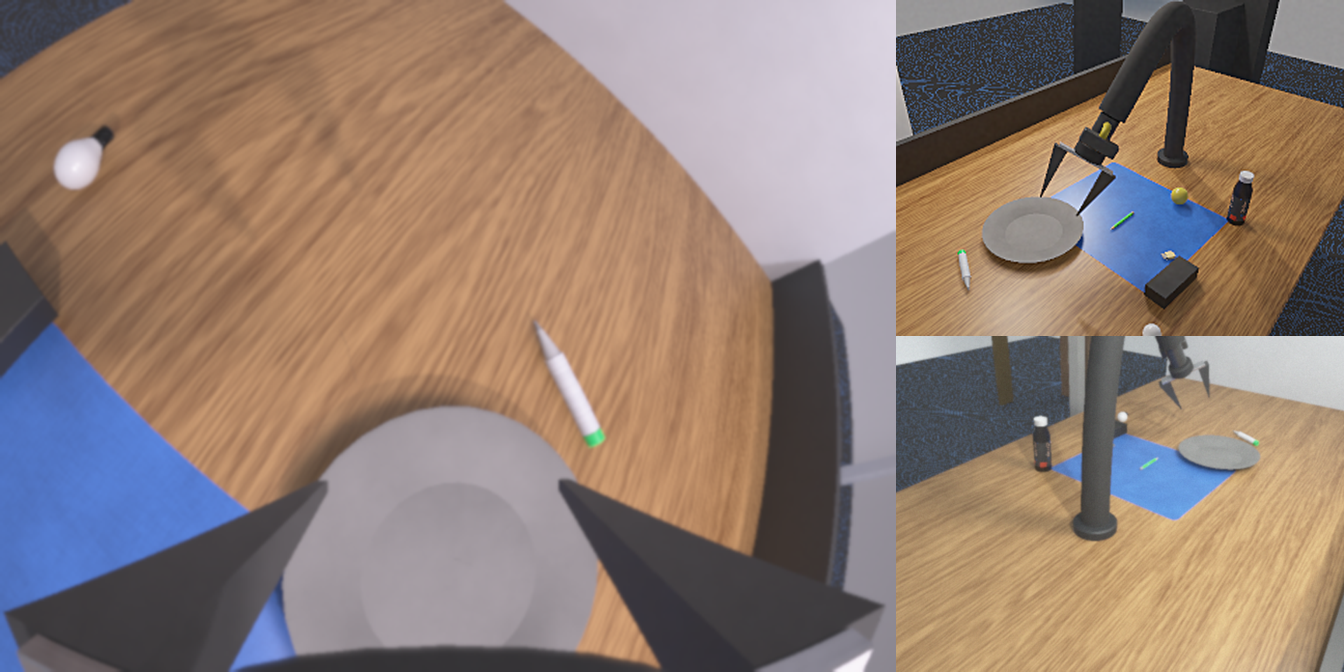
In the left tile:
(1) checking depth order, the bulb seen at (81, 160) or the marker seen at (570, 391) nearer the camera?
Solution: The bulb
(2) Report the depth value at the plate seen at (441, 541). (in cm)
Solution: 26.2 centimetres
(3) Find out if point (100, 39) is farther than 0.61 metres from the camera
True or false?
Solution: False
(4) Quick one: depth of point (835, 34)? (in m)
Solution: 0.344 metres
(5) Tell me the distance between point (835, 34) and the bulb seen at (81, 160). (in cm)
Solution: 79.4 centimetres
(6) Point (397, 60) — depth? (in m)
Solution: 0.390 metres
